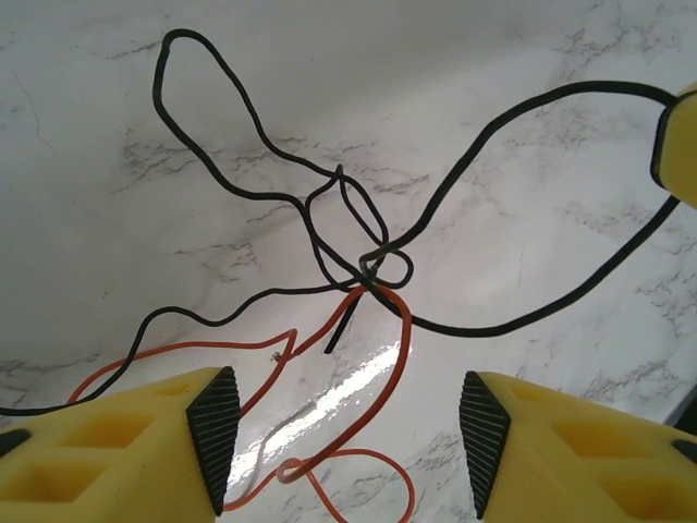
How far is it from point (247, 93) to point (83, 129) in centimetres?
5.8

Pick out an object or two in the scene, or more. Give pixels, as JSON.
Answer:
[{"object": "red-orange cable", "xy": [395, 377]}, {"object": "black cable", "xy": [376, 267]}]

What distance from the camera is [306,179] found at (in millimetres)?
170

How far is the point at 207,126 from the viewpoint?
0.155 m

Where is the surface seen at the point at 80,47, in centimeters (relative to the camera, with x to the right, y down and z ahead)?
(-8.8, -7.0, 13.8)

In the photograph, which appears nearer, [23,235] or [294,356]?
[23,235]

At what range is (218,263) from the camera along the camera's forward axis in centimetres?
15.5

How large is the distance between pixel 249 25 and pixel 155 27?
0.113 ft

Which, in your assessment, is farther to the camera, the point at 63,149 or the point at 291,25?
the point at 291,25

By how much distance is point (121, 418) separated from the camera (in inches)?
2.84

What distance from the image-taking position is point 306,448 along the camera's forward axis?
0.547 feet

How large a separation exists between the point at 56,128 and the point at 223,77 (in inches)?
2.31

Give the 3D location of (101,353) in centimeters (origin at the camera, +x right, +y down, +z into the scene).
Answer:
(-8.0, 3.0, 13.8)

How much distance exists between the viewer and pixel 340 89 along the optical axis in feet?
0.584

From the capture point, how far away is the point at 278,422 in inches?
6.39

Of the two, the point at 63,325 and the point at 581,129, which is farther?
the point at 581,129

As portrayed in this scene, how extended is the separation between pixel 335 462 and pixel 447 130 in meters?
0.156

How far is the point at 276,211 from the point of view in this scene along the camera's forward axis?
165 millimetres
